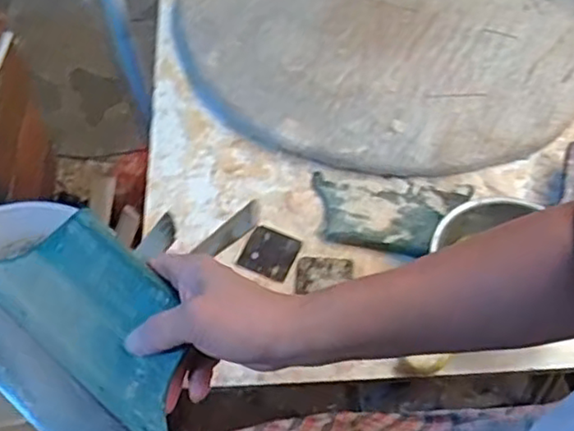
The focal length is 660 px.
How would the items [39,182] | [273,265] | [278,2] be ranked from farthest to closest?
[39,182], [278,2], [273,265]

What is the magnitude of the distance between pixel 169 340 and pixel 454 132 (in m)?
0.551

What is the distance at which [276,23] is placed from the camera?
96.9 centimetres

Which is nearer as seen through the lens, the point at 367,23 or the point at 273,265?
the point at 273,265

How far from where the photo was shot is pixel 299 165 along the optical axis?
0.853m

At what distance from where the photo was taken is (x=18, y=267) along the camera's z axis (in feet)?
1.507

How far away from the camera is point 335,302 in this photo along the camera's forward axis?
42.4cm

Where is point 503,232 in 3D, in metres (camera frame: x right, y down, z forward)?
(0.145, 0.012, 0.442)

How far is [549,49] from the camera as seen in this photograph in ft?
3.046

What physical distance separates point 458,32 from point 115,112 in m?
1.076

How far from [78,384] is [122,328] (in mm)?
46

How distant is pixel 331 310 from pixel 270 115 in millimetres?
493

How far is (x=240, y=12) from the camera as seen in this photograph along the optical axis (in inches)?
38.91

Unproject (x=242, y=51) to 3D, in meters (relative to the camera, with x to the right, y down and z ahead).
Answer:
(-0.064, -0.238, 0.958)

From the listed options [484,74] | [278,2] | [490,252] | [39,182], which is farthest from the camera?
[39,182]

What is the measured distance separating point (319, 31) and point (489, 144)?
11.76 inches

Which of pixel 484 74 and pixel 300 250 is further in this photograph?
pixel 484 74

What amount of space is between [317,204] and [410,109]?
18.4 cm

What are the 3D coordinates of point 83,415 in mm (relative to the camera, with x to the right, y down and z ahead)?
(-132, 130, 426)

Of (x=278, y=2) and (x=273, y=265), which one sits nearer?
(x=273, y=265)

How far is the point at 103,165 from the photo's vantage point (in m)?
1.710

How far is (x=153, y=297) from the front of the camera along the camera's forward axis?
0.440 meters

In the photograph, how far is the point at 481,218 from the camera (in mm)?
746
